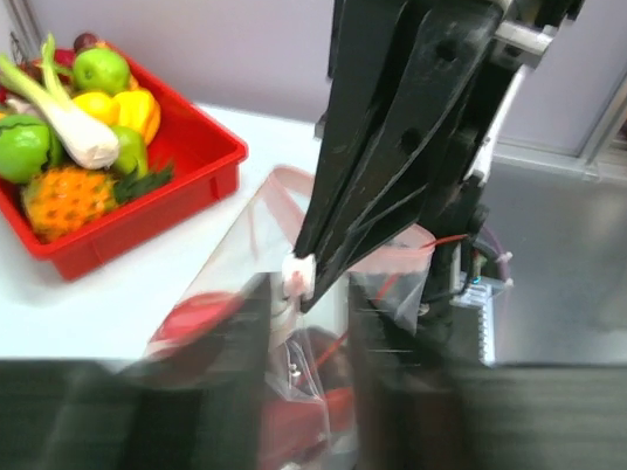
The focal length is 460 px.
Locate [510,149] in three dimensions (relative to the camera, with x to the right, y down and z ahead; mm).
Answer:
(337, -147, 775)

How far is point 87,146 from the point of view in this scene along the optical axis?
517 millimetres

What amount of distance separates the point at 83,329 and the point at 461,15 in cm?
50.0

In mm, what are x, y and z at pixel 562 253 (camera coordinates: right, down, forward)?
(339, 25, 620)

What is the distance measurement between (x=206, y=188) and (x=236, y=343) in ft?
1.755

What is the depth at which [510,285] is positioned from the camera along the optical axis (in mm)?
577

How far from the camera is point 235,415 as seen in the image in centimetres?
6.9

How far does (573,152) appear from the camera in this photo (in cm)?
76.8

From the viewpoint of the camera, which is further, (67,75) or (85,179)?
(67,75)

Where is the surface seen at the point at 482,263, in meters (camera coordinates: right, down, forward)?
(0.221, 0.037, 0.597)

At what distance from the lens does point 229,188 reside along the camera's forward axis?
642 millimetres

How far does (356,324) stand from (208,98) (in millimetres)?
843

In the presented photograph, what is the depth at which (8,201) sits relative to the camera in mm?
528

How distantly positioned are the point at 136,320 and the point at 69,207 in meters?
0.146

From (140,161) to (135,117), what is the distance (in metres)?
0.097

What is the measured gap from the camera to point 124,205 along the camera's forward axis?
547mm

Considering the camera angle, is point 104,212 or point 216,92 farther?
point 216,92

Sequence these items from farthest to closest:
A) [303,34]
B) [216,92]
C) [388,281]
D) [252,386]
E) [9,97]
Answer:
[216,92]
[303,34]
[9,97]
[388,281]
[252,386]

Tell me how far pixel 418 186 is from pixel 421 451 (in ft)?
0.488

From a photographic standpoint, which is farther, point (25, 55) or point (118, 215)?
point (25, 55)

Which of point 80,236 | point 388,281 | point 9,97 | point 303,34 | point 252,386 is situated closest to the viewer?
point 252,386

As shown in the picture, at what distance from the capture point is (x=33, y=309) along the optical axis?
1.686 ft

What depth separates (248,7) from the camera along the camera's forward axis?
0.728m
